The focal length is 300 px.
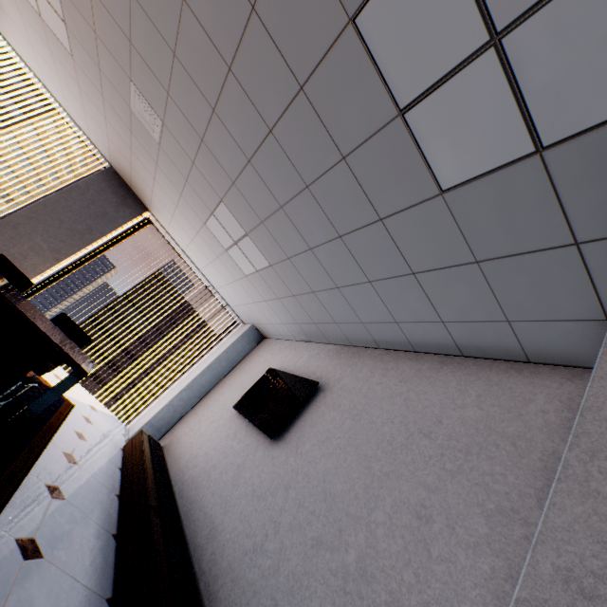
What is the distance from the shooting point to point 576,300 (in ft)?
5.50

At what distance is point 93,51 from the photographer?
3426 mm

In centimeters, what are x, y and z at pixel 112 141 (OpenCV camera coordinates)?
(-308, -261, 490)

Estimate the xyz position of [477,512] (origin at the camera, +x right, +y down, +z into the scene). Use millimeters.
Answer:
(943, 1133, 1645)

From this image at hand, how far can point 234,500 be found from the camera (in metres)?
2.91

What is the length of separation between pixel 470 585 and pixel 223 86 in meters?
3.51

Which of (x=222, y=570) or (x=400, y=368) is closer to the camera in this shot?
(x=222, y=570)

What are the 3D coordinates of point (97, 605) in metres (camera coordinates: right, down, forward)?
(-1.35, 1.98, 1.99)

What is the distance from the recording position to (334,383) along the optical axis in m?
3.49

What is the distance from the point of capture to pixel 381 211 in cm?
218

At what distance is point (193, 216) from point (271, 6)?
3.33m

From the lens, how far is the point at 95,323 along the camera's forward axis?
52438 millimetres

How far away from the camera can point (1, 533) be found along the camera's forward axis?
6.04ft

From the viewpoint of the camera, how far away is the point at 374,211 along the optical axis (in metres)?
2.23

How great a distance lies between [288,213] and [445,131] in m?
1.64

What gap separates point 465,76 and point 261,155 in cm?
172

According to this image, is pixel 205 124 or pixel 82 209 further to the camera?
pixel 82 209

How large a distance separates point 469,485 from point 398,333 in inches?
57.9

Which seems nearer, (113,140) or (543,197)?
(543,197)

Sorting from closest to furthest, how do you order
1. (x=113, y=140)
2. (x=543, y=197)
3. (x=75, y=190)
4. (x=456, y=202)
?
(x=543, y=197) → (x=456, y=202) → (x=113, y=140) → (x=75, y=190)

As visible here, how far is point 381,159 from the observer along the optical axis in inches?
75.2

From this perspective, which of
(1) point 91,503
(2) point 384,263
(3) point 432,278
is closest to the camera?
(3) point 432,278

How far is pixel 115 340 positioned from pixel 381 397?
61490mm
